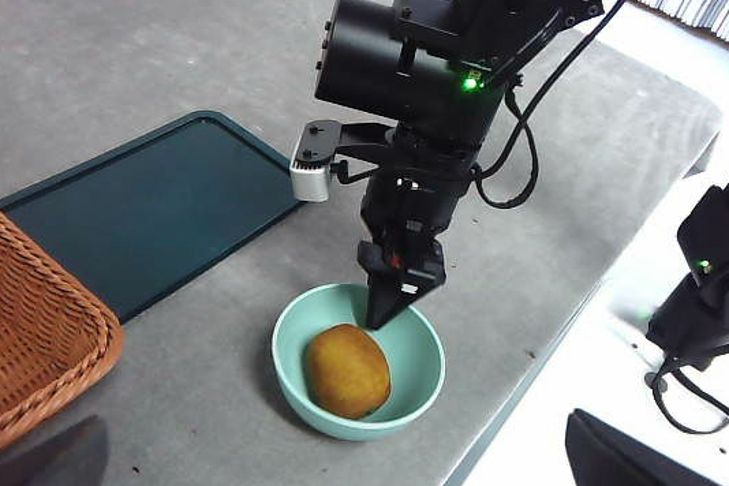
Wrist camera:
Input: I need the mint-green bowl near column 408, row 341 lined up with the gripper without moving the gripper. Should I move it left or right, as it appears in the image?
Output: left
Input: What should the robot do to move the mint-green bowl near column 408, row 341 to where the fruit near column 348, row 369 is? Give the distances along the camera's left/right, up/down and forward/back. In m, please.
Output: left 0.045 metres, down 0.015 metres, back 0.034 metres
